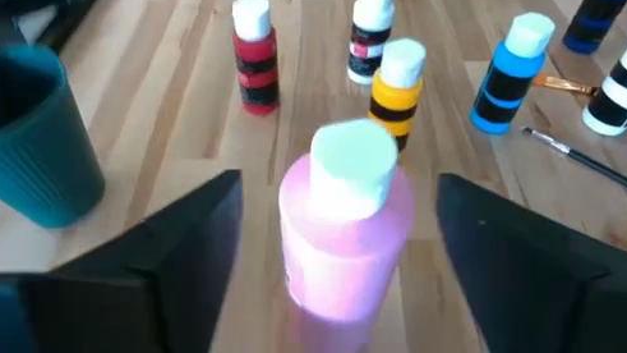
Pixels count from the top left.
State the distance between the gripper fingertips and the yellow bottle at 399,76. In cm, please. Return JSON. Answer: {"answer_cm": 17.1}
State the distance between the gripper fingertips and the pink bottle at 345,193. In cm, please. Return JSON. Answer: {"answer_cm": 0.9}
